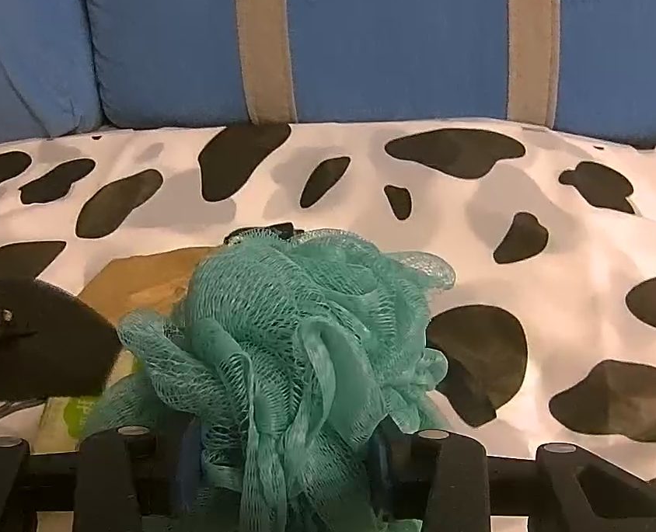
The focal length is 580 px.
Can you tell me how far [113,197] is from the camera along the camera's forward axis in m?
0.461

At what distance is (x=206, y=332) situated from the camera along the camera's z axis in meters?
0.121

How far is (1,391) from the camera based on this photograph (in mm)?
305

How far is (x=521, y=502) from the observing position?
88 mm

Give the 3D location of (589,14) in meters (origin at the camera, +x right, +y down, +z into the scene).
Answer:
(0.211, -0.199, 0.401)

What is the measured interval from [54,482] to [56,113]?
21.15 inches

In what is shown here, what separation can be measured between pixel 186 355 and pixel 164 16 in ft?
1.429

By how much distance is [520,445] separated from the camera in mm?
263

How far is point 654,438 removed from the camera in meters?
0.253

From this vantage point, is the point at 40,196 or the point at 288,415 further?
the point at 40,196

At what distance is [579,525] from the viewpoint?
0.067m

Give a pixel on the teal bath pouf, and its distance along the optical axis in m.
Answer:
[291, 343], 0.118 m

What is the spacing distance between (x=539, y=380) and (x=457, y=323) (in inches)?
2.34

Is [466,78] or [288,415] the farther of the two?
[466,78]

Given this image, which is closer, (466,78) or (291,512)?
(291,512)

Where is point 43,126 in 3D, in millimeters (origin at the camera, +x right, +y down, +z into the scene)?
(-288, -144, 534)

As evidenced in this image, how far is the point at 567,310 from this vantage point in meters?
0.317

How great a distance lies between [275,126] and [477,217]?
0.686 feet
